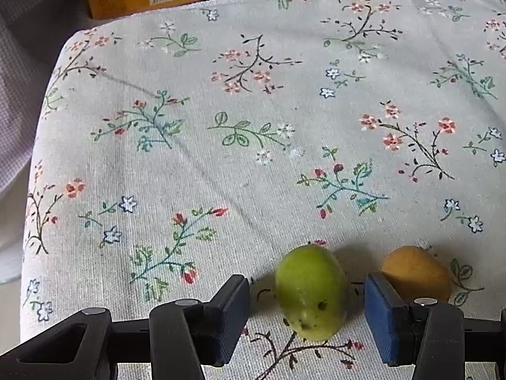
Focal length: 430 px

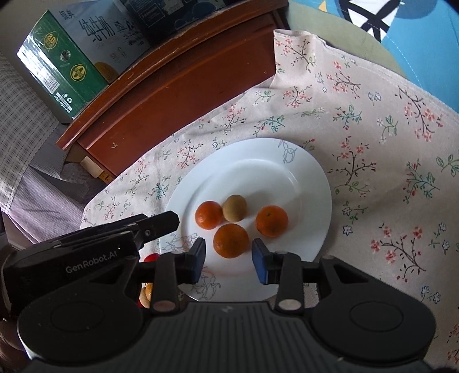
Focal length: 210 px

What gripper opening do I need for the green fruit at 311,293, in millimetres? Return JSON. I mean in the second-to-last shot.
{"estimate_mm": 28}
